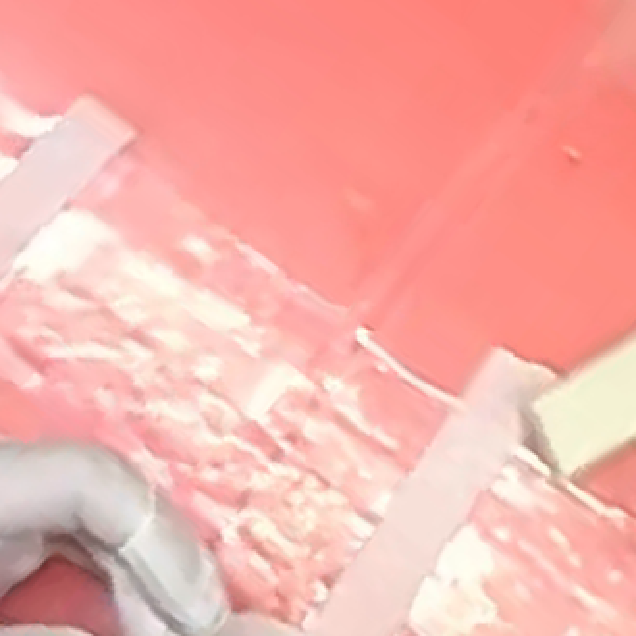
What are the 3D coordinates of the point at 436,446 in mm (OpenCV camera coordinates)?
(32, 34, 406)

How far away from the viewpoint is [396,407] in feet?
1.344

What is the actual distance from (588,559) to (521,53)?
144 millimetres

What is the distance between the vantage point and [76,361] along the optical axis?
0.415m

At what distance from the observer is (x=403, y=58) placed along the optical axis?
0.438 m

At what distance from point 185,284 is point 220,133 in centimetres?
4.6

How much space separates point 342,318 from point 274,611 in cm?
7.9

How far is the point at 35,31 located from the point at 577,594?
219 millimetres

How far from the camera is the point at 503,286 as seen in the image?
41.6cm

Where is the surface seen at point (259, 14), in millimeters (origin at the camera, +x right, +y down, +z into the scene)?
(-17, -90, 443)

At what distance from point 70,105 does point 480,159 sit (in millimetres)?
118

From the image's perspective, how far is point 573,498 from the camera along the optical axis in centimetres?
40.0

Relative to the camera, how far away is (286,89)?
1.428 ft

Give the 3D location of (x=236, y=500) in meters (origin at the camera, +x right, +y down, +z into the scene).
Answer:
(-0.021, 0.047, 0.405)

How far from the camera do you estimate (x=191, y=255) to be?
16.55 inches

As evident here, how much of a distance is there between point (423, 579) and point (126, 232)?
0.406 ft

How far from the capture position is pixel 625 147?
422 mm

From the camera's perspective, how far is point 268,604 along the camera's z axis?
39.9 centimetres
